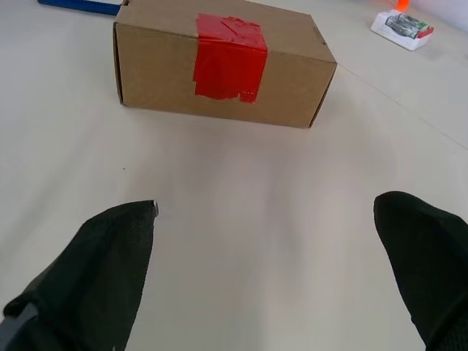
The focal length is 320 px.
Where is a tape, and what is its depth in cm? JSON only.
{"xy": [230, 57], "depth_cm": 21.6}
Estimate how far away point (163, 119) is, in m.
0.238
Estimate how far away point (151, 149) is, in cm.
21.5
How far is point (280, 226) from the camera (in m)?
0.195
